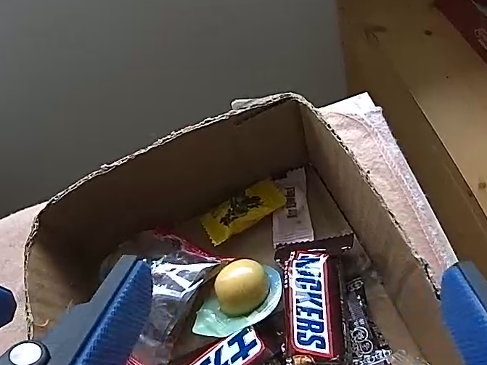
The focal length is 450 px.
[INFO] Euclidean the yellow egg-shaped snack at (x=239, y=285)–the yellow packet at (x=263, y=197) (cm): 6
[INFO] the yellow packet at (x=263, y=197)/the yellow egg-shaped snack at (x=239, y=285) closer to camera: yellow egg-shaped snack
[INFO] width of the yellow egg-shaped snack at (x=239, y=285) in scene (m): 0.03
